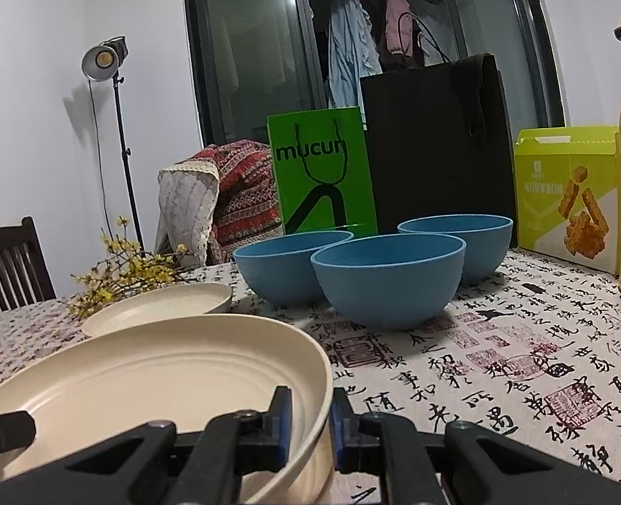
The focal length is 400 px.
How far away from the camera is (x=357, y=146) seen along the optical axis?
732 mm

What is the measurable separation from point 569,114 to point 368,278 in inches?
113.61

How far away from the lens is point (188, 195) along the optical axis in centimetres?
123.8

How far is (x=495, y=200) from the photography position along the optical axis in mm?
634

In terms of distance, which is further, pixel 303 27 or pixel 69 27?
pixel 303 27

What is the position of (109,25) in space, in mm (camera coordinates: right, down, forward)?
(-1150, -1367, 1852)

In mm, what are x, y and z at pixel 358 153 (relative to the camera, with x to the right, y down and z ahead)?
(88, -187, 734)

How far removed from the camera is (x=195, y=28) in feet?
6.699

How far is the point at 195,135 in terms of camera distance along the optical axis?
2.040 m

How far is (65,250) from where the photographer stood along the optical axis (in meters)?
1.539

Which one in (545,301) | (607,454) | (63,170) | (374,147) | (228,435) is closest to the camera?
(228,435)

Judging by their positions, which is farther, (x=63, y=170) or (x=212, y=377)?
(x=63, y=170)

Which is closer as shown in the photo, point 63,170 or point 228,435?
point 228,435

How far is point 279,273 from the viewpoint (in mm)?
449

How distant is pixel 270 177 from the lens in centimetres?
133.4

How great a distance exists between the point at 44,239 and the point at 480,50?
2.718 meters

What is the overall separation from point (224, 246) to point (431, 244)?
0.975 metres

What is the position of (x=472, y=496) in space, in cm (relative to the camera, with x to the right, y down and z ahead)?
(3.1, 4.5, 6.1)

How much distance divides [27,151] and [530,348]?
1.725 metres

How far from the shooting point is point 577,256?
0.488 meters

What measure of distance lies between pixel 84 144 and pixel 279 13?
1.353m

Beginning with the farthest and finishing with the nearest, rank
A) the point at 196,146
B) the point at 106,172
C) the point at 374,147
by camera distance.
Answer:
the point at 196,146
the point at 106,172
the point at 374,147

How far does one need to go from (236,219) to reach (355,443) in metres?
1.251
